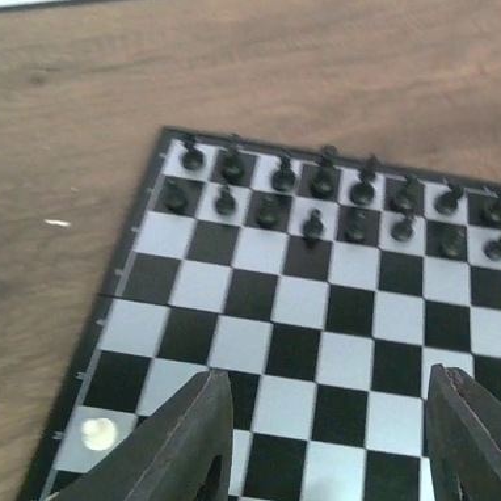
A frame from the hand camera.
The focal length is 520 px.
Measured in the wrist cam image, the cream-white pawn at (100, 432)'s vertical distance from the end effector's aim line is 14.4 centimeters down.
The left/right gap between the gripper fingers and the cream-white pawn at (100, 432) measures 12.0 centimeters left.
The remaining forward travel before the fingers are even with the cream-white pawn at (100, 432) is 12.1 centimeters.
